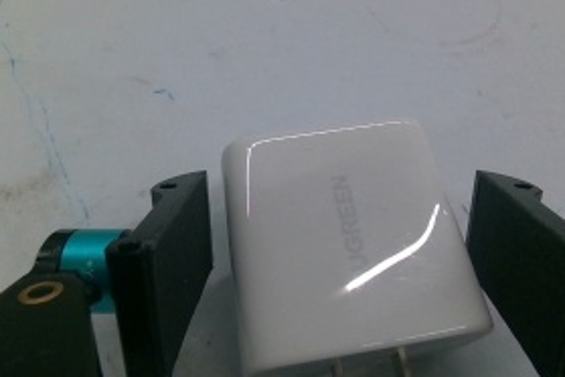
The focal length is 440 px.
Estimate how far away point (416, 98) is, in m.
0.136
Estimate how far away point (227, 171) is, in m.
0.088
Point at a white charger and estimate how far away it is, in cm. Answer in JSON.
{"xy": [357, 282], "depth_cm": 7.6}
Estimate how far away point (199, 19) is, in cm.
15.1
